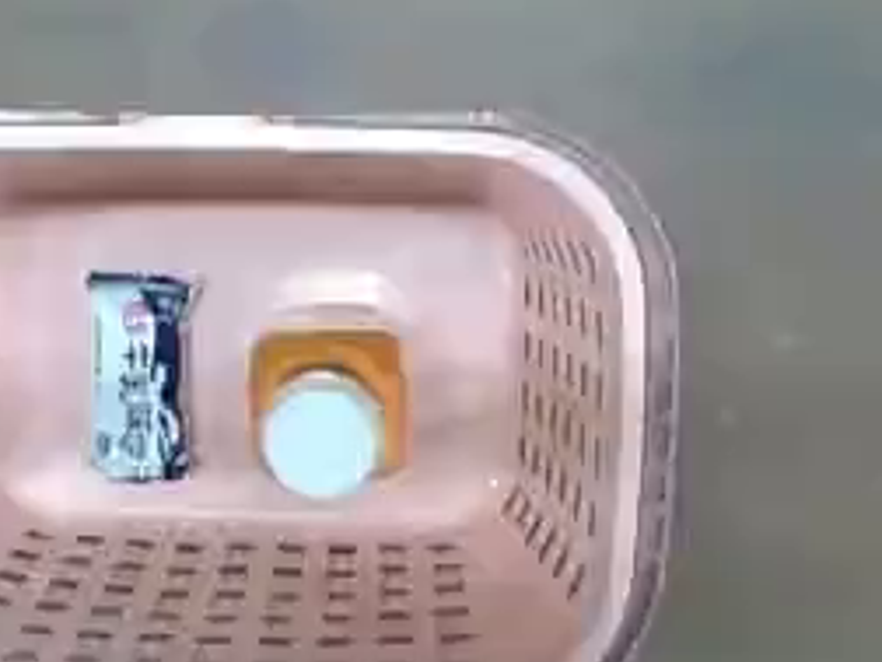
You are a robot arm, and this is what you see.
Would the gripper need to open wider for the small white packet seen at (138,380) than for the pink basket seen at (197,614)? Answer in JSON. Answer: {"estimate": "no"}
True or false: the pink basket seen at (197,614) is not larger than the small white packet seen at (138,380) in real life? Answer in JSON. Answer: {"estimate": "false"}
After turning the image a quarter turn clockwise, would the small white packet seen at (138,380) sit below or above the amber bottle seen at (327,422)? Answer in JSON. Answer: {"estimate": "above"}
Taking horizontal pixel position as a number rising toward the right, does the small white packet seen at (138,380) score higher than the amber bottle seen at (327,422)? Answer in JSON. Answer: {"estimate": "no"}
